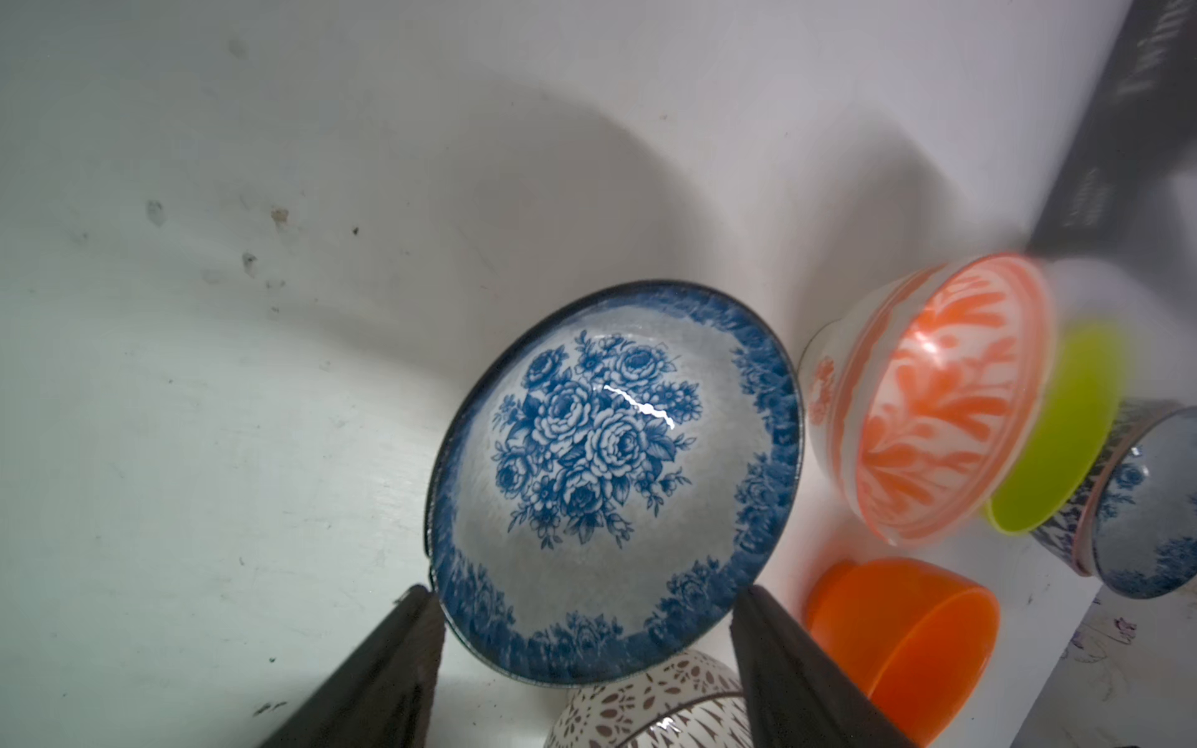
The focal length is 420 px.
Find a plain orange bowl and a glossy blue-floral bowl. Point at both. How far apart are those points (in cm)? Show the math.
Plain orange bowl: pixel (904, 621), depth ~ 20.3 cm
Glossy blue-floral bowl: pixel (617, 469), depth ~ 17.0 cm
Offset across the image ~ 16.1 cm
Depth offset = 20.3 - 17.0 = 3.3 cm
Total distance = sqrt(offset across the image**2 + depth offset**2) = sqrt(16.1**2 + 3.3**2) = 16.4 cm
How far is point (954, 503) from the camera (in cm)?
19.2
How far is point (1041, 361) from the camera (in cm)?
18.1
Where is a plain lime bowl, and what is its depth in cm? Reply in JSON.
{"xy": [1082, 396], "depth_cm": 23.9}
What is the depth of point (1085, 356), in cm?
22.9
